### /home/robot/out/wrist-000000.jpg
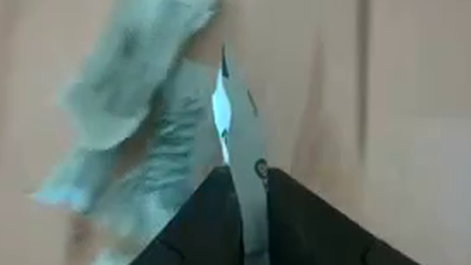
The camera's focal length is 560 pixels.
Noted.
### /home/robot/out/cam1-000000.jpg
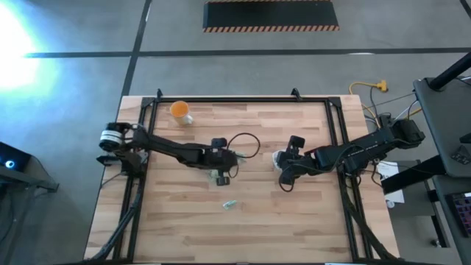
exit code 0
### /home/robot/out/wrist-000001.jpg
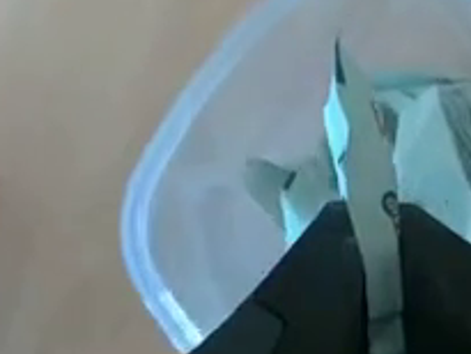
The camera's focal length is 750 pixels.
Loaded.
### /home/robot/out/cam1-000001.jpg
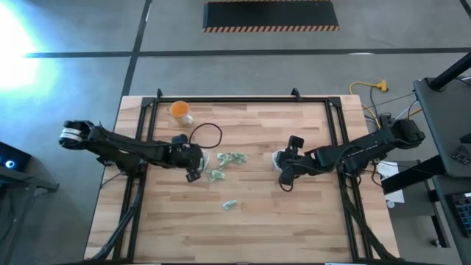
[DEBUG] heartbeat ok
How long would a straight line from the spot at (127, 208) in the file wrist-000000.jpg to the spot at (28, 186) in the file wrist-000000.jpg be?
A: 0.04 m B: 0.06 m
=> A
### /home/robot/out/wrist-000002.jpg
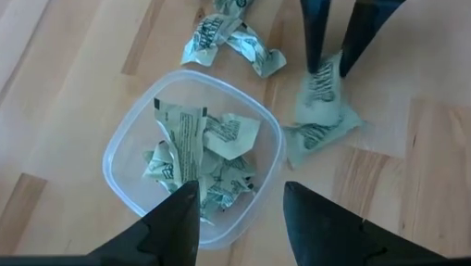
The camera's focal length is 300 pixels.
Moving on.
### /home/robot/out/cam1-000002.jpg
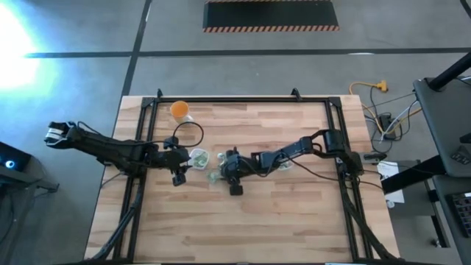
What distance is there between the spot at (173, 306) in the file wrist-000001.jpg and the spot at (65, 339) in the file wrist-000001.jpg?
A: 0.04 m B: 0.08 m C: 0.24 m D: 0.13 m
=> B
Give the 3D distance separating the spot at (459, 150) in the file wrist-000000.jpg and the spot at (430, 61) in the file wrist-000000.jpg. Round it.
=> 0.03 m
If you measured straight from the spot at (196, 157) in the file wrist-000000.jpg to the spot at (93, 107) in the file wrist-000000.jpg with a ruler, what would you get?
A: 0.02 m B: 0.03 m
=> B
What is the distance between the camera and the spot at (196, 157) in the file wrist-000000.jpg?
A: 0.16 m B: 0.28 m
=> A
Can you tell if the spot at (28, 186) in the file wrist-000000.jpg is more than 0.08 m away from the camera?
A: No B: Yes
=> B
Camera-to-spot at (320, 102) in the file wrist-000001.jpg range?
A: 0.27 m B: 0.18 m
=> B
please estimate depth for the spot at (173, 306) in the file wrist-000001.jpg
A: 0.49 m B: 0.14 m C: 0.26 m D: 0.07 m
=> B
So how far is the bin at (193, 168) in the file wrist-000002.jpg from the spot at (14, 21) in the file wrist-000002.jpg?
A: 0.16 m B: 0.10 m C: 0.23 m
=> C
